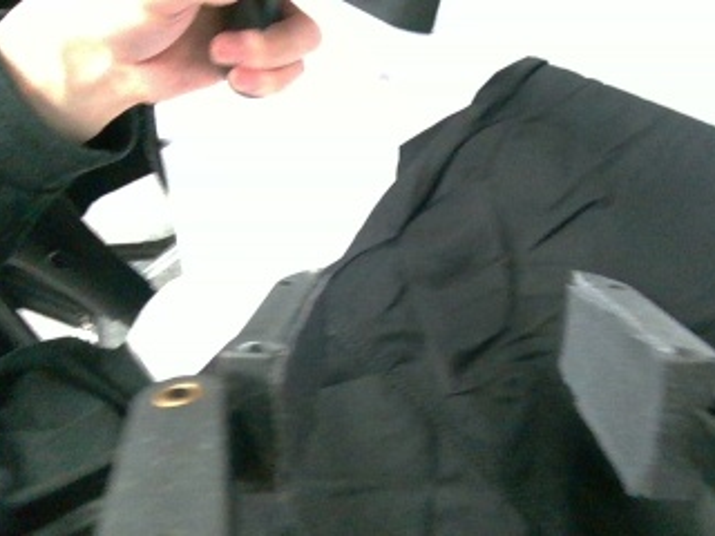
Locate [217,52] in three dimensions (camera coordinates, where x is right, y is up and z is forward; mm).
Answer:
(-61, 94, 217)

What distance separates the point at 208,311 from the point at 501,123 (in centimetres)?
16.6

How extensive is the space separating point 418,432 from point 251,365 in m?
0.10

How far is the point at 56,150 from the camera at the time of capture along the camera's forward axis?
25.8cm

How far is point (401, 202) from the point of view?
0.20 meters

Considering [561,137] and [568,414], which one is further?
[561,137]

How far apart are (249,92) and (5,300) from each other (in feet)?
4.74

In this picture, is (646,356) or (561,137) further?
(561,137)

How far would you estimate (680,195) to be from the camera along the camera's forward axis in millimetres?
148

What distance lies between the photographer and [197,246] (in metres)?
0.28

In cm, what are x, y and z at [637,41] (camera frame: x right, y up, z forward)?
(11.5, 9.3, 18.9)

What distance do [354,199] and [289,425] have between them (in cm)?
16.8

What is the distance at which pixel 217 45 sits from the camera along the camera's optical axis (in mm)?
216

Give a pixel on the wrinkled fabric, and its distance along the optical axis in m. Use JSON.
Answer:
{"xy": [617, 190], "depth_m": 0.159}

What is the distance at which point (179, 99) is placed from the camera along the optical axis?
37.4 cm

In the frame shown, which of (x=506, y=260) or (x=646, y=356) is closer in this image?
(x=646, y=356)

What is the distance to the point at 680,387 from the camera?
0.06 metres

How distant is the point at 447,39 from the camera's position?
0.821ft
